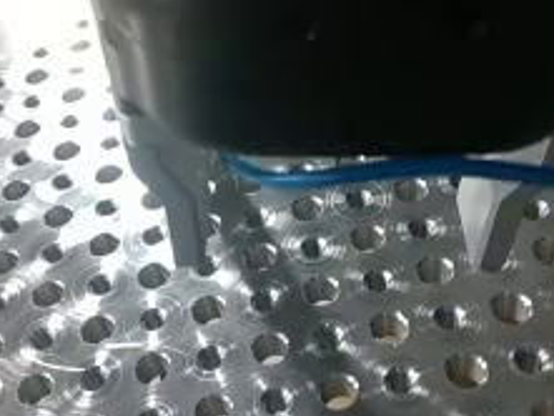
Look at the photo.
what is distance of the surface at (359,259) to the camera
[inches] 7.5 in
what is distance of the surface at (66,96) to the camera
[inches] 10.1 in
what is distance of the surface at (287,339) to the camera
[inches] 7.0 in
what is distance of the surface at (517,387) to the camera
[inches] 6.4 in
what is distance of the surface at (417,312) to the camera
[inches] 7.0 in
what is distance of the surface at (454,379) to the camera
[inches] 6.6 in
Depth estimate for the surface at (502,276), please. [inches] 7.1 in
How long would a straight line from the surface at (287,339) to the surface at (454,379) be in inches? 1.5 in
